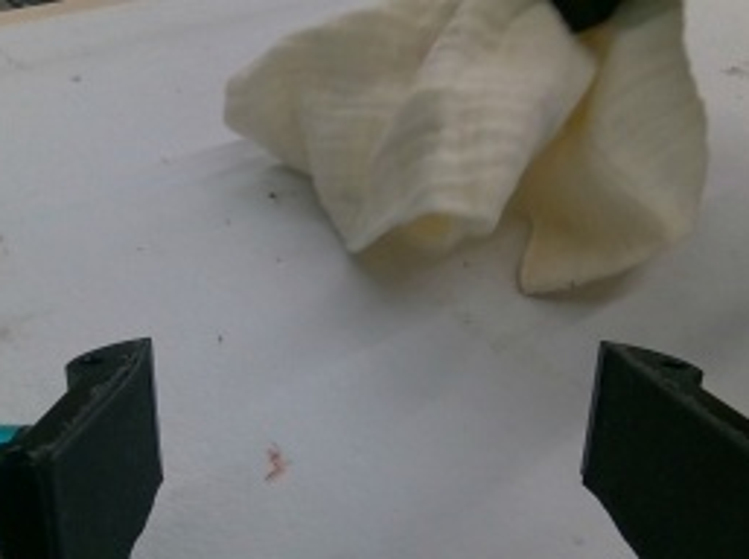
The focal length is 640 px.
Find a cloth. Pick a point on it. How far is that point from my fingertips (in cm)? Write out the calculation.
Where the fingertips would meet: pixel (366, 391), depth ≈ 11.4 cm
Cloth: pixel (467, 123), depth ≈ 20.5 cm
Ahead = object depth - fingertip depth = 20.5 - 11.4 = 9.1 cm
Right of the fingertips ≈ 4.1 cm
Down from the fingertips ≈ -8.1 cm
Straight-line distance = √(ahead² + right² + down²) = √(9.1² + 4.1² + (-8.1)²) = 12.9 cm
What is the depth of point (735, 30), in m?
0.458
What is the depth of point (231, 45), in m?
0.391
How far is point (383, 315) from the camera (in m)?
0.233
